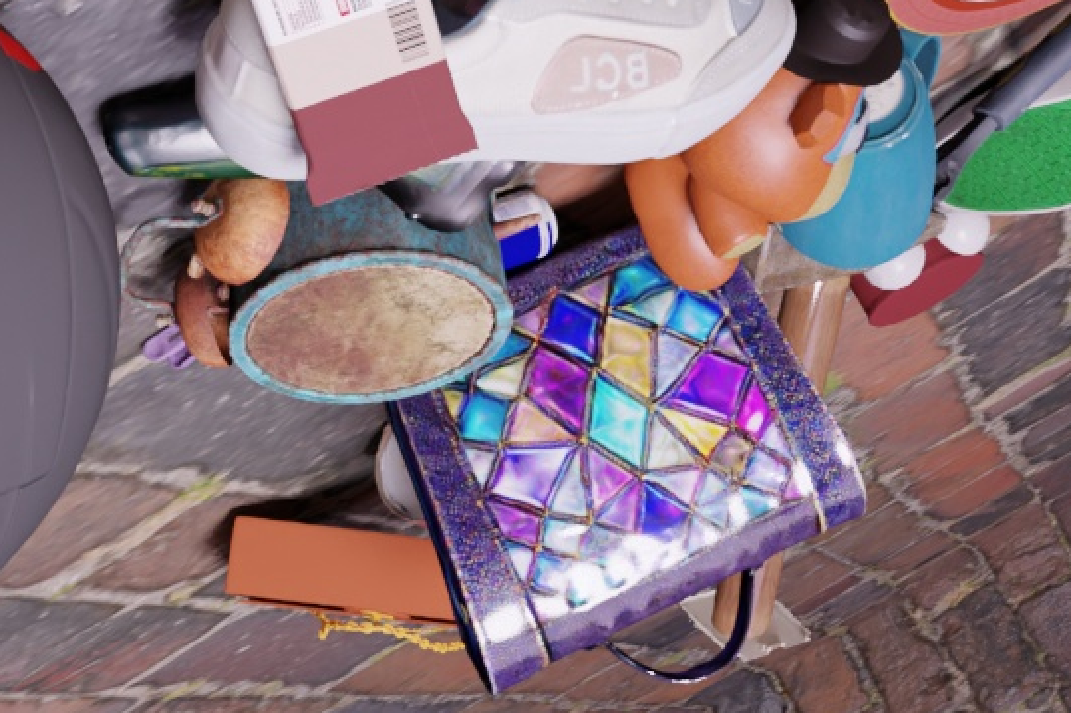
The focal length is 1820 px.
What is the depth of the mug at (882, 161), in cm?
89.9
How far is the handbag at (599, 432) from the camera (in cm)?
91.3
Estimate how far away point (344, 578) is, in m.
1.07
